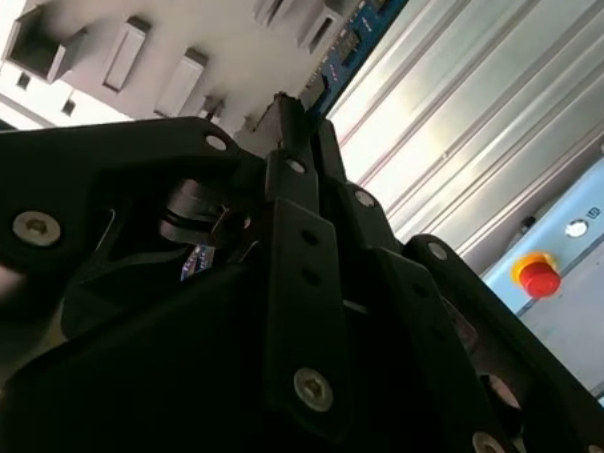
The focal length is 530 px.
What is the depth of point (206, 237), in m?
0.114
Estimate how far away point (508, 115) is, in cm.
41.3
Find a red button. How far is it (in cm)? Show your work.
Location: (538, 277)
Opposite edges: (525, 266), (554, 294)
Size in the image = √((554 - 525)² + (294 - 266)²) = 40 px
Physical size ≈ 3.1 cm
Depth = focal length × physical size / size in the image = 530 × 3.1 / 40 = 41.1 cm
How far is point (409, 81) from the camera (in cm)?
40.3
